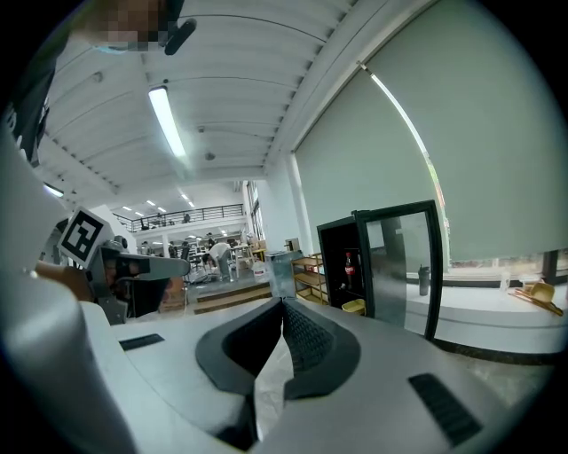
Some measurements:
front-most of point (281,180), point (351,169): point (351,169)
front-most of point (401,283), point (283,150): point (401,283)
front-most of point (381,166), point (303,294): point (381,166)
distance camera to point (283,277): 2.00 metres
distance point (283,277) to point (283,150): 2.31 metres
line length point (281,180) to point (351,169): 1.50 metres
